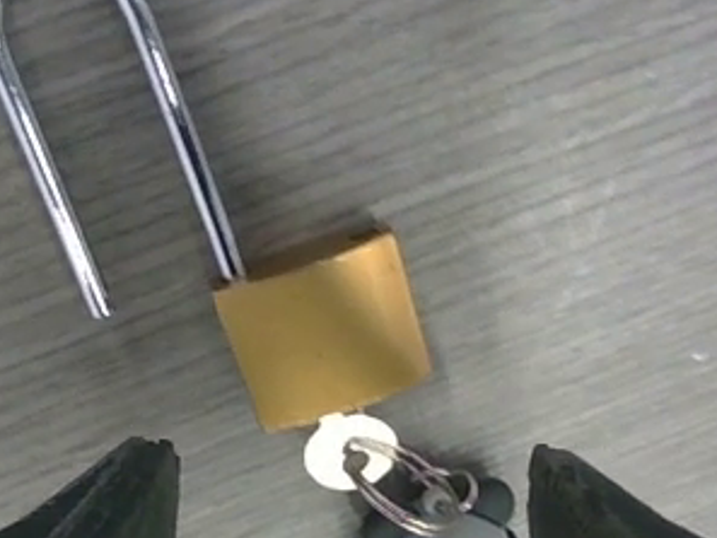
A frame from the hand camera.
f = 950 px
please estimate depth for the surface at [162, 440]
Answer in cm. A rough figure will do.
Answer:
Its depth is about 15 cm.
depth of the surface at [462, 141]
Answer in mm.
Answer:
Roughly 155 mm from the viewpoint.
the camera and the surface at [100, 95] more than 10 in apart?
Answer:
No
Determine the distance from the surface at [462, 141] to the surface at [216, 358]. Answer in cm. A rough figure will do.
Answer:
That's roughly 5 cm.
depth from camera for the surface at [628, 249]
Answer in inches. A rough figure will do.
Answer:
That's 7 in.
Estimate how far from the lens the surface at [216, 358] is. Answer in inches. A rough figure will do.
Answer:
Looks like 6 in.
